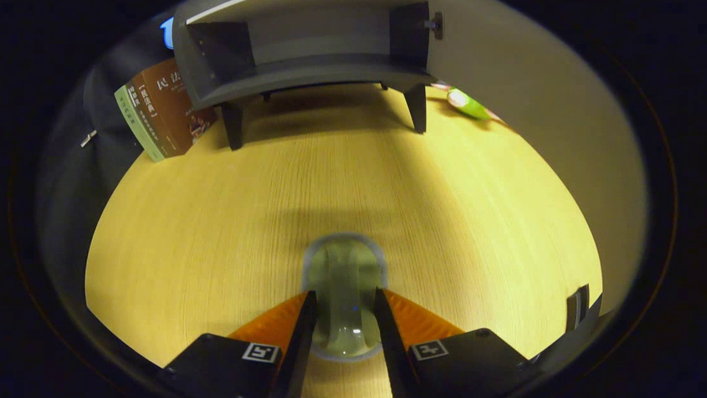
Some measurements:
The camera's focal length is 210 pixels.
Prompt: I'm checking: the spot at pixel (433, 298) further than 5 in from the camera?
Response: Yes

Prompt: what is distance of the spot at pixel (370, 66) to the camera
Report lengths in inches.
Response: 10.5 in

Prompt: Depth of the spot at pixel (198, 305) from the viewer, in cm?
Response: 14.7 cm

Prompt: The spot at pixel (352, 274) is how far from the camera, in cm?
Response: 15.6 cm

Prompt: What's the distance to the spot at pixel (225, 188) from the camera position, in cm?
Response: 25.6 cm

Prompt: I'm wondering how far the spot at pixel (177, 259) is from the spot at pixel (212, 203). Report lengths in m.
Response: 0.101 m

